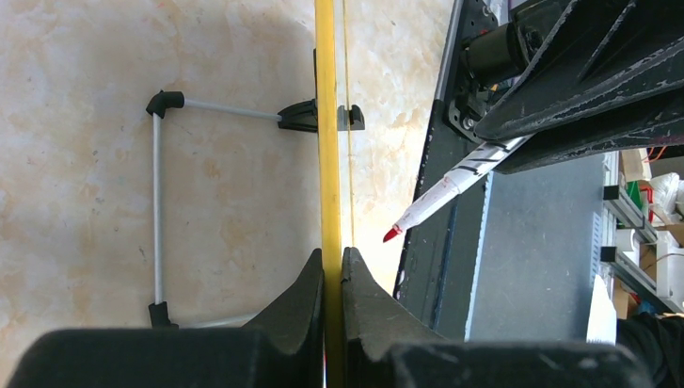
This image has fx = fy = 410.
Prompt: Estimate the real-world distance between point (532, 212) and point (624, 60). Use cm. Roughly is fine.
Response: Close to 48 cm.

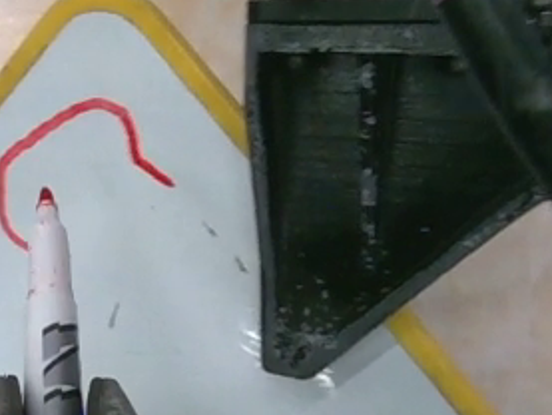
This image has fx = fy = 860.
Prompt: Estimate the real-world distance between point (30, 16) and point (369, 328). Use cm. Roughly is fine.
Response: Close to 25 cm.

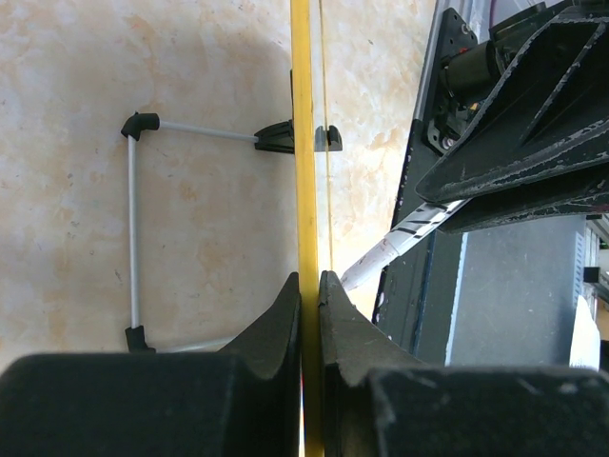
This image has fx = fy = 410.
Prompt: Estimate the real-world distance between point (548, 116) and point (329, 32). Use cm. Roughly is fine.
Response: Close to 30 cm.

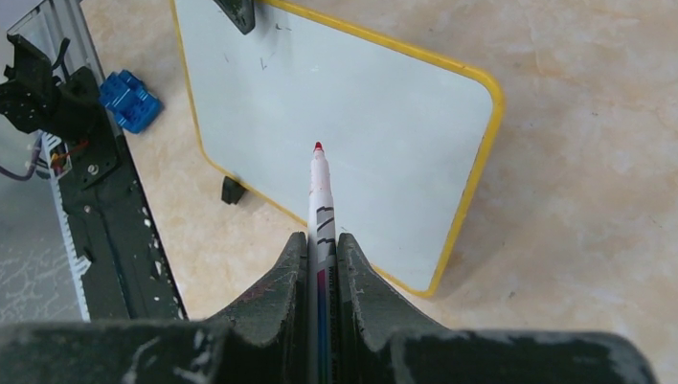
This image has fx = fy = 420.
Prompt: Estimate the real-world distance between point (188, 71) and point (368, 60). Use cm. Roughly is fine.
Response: Close to 22 cm.

